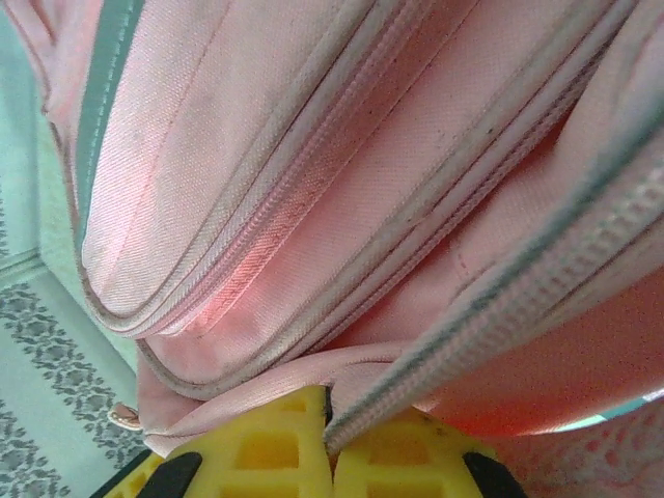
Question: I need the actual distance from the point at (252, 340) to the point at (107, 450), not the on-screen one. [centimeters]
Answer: 75.9

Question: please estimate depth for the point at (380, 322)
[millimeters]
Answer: 92

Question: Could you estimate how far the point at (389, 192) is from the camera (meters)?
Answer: 0.085

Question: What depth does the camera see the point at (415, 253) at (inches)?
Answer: 3.3

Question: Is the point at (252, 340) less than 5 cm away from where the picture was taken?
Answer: nope

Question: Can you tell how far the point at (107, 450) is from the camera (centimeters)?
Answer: 70.0

